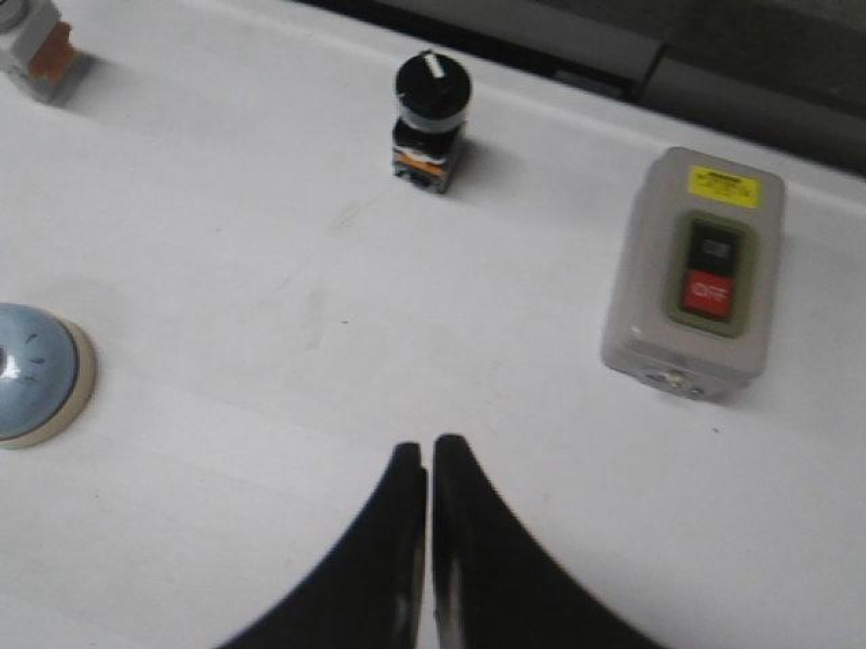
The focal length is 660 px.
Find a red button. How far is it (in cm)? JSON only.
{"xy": [708, 291], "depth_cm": 28.3}
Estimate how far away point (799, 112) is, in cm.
35.2
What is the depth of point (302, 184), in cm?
34.5
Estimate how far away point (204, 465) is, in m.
0.298
